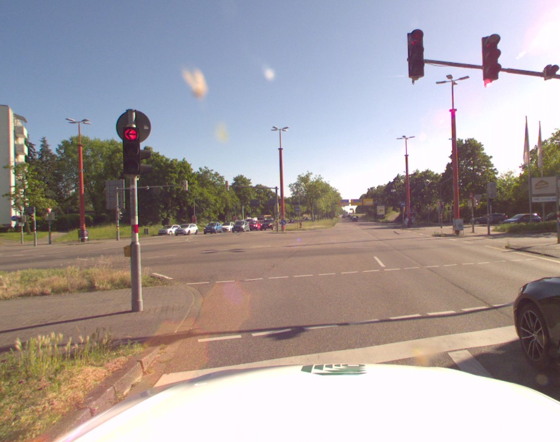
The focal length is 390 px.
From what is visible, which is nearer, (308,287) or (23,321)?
(23,321)

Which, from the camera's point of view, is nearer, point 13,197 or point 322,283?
point 322,283

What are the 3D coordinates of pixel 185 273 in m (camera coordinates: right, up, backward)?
(-2.69, -1.54, -12.02)

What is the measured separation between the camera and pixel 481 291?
24.7 feet

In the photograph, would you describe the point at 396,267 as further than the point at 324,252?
No

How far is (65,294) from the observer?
9573 millimetres

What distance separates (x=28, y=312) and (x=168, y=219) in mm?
65307

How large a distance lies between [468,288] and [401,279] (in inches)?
73.4

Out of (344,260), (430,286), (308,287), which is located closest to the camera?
(430,286)

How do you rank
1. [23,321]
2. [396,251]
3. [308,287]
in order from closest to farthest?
[23,321] → [308,287] → [396,251]

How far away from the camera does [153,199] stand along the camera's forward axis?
232 feet

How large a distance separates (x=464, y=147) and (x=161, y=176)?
5389cm

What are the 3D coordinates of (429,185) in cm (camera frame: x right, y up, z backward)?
(2800, 643, -6912)

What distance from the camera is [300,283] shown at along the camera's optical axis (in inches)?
376

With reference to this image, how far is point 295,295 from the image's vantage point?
8.04 m

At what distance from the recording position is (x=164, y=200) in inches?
2845

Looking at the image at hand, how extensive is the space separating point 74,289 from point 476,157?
64.0 m

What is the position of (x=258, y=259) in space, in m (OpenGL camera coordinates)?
(-0.67, -1.46, -15.11)

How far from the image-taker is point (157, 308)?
736 centimetres

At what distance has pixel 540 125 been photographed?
1329 inches

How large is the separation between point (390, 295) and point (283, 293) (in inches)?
88.9

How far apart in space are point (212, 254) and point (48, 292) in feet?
28.7

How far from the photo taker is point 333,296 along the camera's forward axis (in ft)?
25.9
